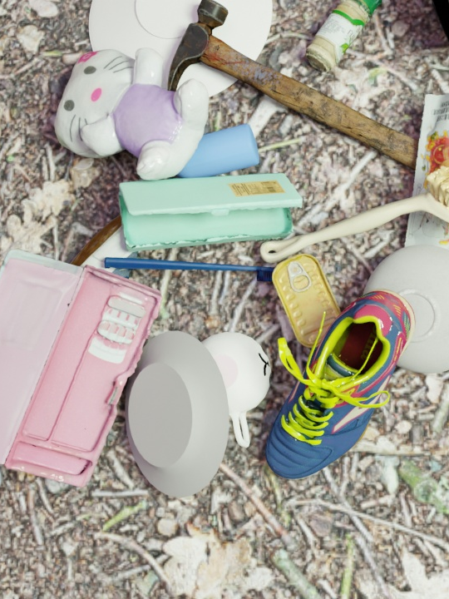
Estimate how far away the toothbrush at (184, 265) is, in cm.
83.0
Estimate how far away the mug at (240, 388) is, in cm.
80.9
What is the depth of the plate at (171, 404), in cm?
79.4
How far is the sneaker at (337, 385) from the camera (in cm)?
75.4
